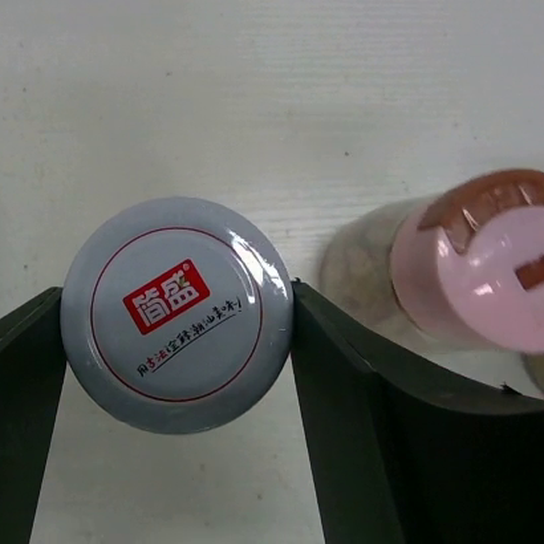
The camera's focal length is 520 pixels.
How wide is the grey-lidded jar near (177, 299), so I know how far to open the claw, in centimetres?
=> 5.9 centimetres.
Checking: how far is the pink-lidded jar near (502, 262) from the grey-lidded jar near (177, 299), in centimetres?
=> 8.1 centimetres.
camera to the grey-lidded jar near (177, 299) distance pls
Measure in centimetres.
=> 13.3 centimetres.
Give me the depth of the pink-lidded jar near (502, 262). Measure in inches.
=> 5.0 inches.
